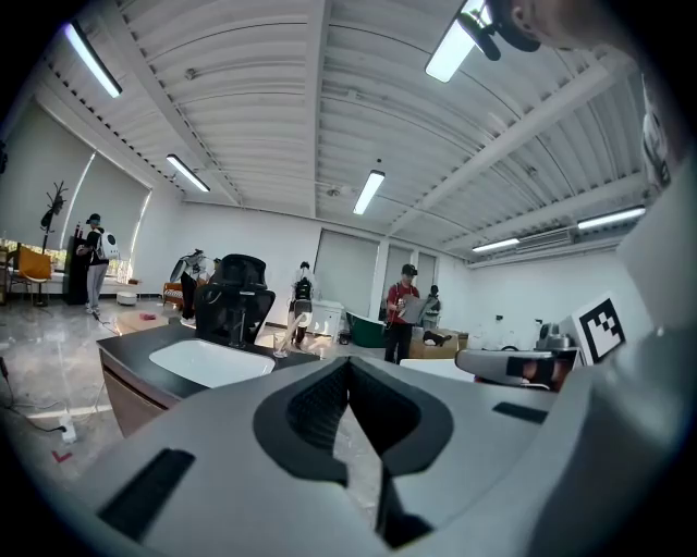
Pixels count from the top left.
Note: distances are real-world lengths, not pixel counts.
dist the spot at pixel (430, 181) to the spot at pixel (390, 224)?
1767 millimetres

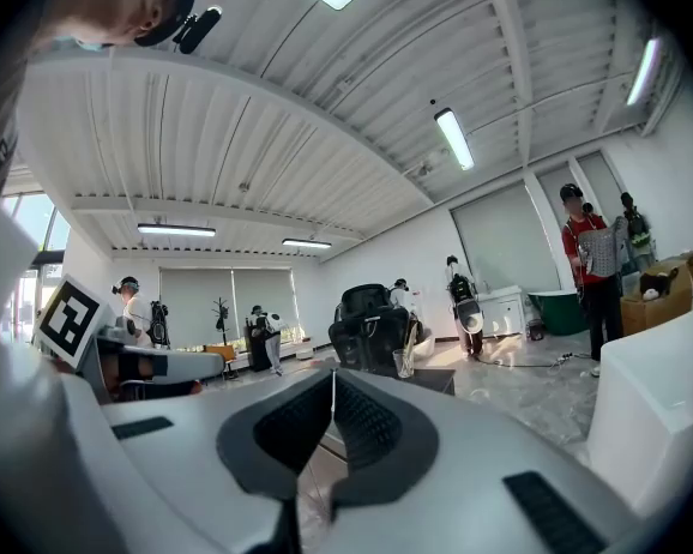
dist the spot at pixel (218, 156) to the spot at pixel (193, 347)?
3791 millimetres

